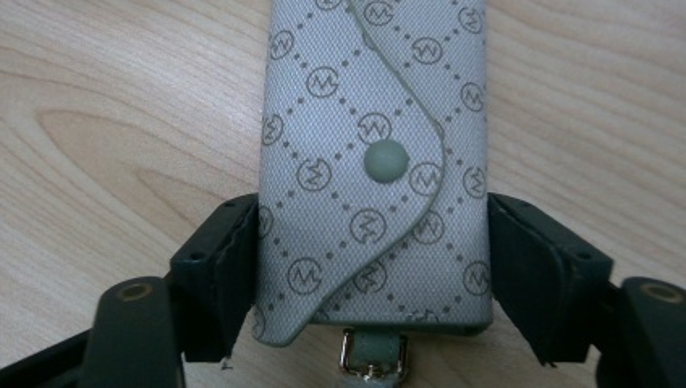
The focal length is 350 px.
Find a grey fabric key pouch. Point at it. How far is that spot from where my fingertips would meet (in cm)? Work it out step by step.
Where the fingertips would meet: pixel (370, 214), depth ≈ 11.2 cm
Grey fabric key pouch: pixel (374, 225), depth ≈ 7.6 cm
Ahead = object depth − fingertip depth = 7.6 − 11.2 = -3.6 cm
Right of the fingertips ≈ -0.2 cm
Down from the fingertips ≈ 0.0 cm
Straight-line distance = √(ahead² + right² + down²) = √((-3.6)² + (-0.2)² + 0.0²) = 3.6 cm
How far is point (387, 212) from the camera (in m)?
0.08
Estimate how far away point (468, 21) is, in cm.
8.7
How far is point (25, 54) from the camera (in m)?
0.12
